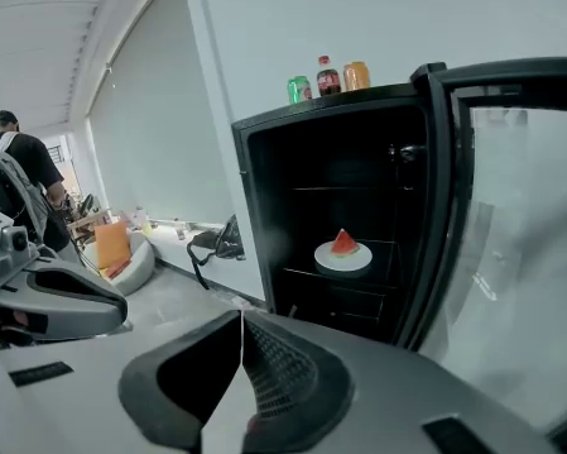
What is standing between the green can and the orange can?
A bottle of dark soda with a red cap.
distance camera the plate near <346, 262>
Answer in millimeters.
535 millimetres
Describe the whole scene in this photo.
A robot gripper is in front of a small black fridge with its door open, and inside is a slice of watermelon on a plate. Drinks stand on top of the fridge. To the left, a person in a dark shirt has their back to the camera, near a light-coloured round seat with an orange cushion-like item on it.
